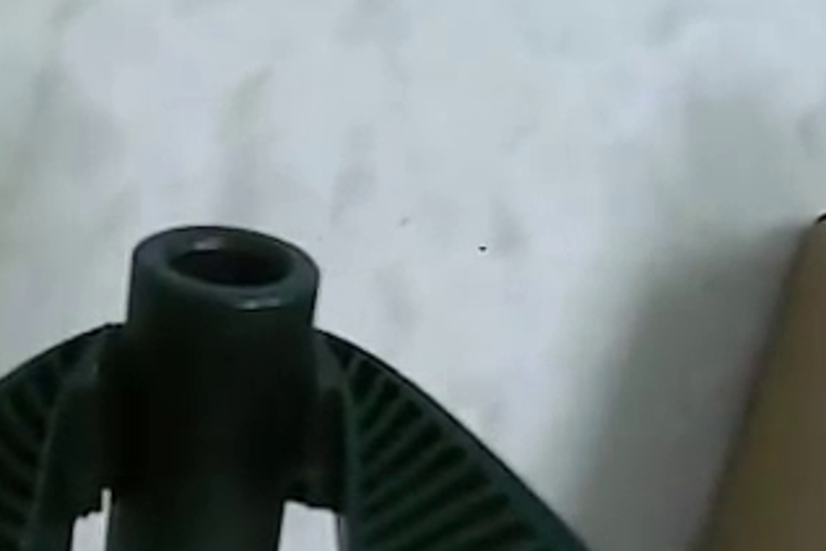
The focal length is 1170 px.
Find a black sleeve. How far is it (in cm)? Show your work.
Location: (216, 404)
Endpoints: (119, 418), (311, 424)
Size in the image = √((311 − 119)² + (424 − 418)²) = 192 px
True size ≈ 2.1 cm
Distance = focal length × true size / size in the image = 1170 × 2.1 / 192 = 12.8 cm
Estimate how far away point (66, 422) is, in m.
0.113
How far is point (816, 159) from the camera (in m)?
0.222
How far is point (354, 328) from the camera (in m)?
0.196
